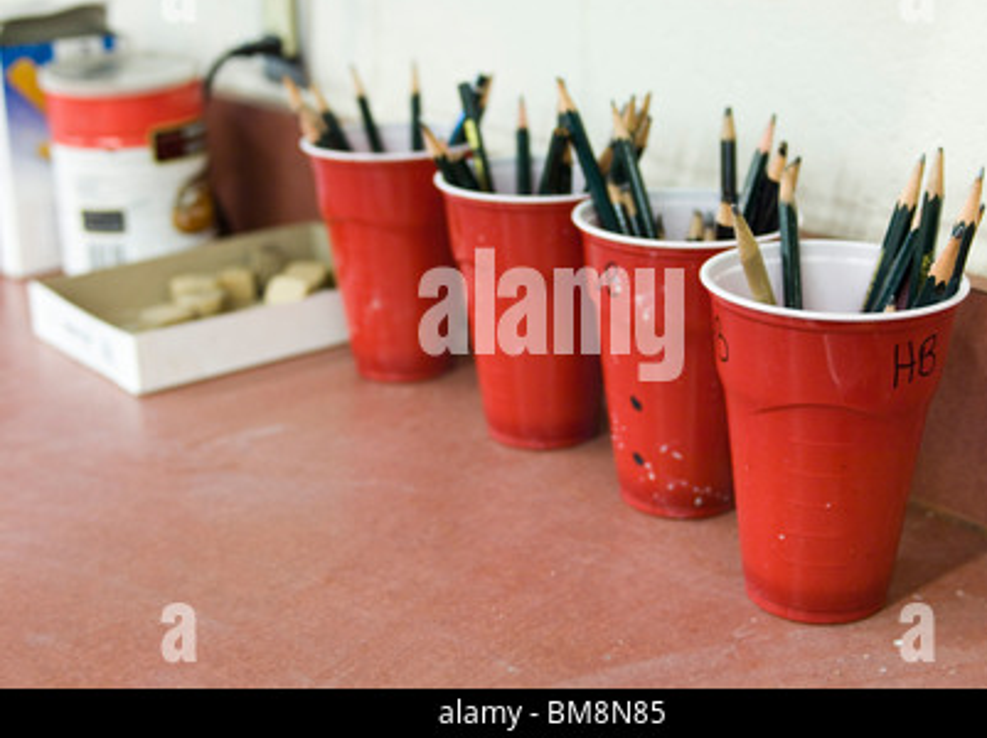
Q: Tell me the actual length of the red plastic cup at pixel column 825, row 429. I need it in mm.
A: 134
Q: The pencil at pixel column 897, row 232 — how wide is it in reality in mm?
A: 7
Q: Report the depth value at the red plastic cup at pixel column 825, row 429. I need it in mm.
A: 683
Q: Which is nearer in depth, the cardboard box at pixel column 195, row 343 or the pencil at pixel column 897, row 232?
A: pencil
